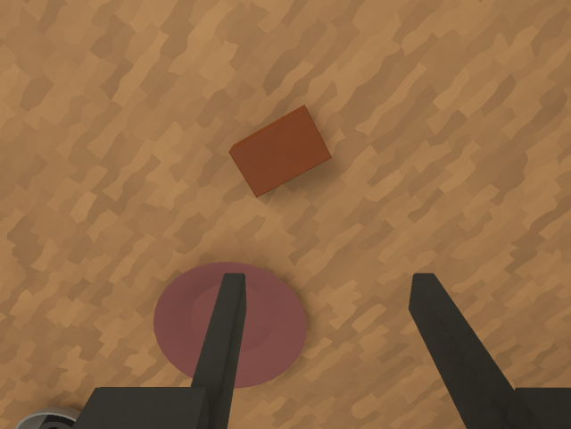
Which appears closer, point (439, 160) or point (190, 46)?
point (190, 46)

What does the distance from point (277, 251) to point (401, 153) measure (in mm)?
162

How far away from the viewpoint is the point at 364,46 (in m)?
0.338

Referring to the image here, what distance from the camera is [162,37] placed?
0.334 m

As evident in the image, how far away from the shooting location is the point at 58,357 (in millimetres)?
459

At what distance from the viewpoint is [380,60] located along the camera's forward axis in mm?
342

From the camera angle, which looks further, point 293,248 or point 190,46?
point 293,248

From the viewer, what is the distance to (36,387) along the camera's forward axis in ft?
1.561

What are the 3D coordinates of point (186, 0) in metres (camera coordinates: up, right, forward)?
(0.182, -0.084, 0.324)

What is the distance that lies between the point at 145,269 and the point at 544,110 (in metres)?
0.432

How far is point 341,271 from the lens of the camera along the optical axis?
420mm

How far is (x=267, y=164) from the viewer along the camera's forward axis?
0.340 metres

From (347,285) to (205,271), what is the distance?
0.515 feet

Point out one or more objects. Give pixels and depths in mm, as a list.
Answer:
- block [280, 151]: 336 mm
- plate [263, 327]: 441 mm

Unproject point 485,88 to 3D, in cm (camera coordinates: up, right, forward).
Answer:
(11.6, 18.5, 35.2)

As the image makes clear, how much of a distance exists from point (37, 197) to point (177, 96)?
0.181 metres

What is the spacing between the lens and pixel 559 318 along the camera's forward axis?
445 mm
